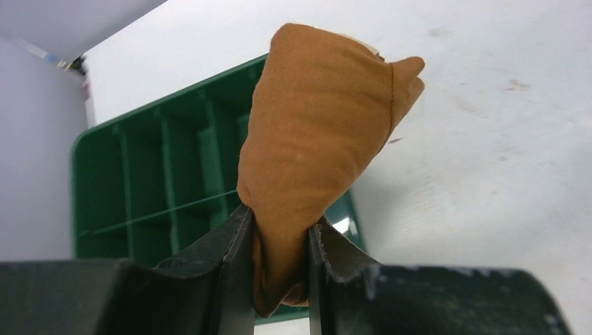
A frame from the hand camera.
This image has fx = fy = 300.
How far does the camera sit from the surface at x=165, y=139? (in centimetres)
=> ~35.8 cm
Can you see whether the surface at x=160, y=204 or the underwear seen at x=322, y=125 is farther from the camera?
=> the surface at x=160, y=204
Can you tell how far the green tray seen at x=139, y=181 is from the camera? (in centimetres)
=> ~36.6 cm
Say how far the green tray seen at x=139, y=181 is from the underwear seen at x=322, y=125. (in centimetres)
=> ~33.0 cm
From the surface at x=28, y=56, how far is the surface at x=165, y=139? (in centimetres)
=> ~33.8 cm
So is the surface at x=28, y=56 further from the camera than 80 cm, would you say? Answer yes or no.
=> no
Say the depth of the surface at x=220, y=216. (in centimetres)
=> ~36.1 cm
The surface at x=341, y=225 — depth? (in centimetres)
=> ~31.8 cm
